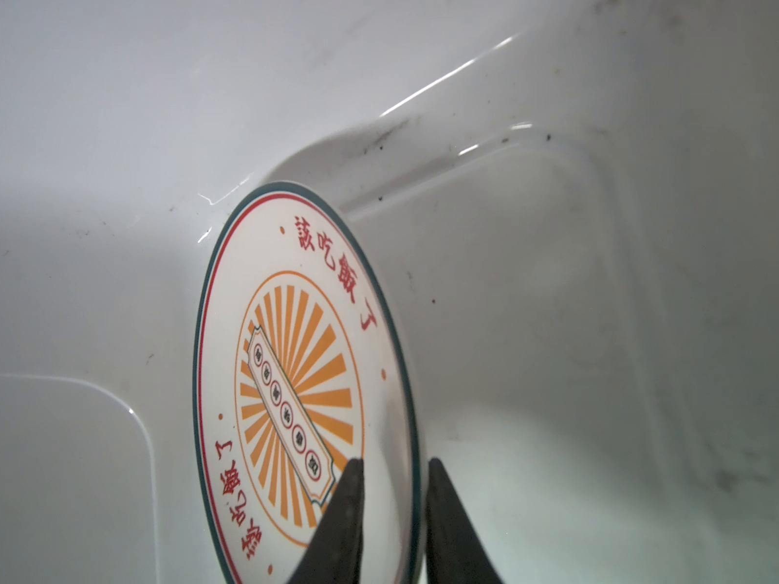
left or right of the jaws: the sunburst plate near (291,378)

My answer: left.

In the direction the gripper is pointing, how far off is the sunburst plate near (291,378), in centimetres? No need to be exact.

Estimated 5cm.

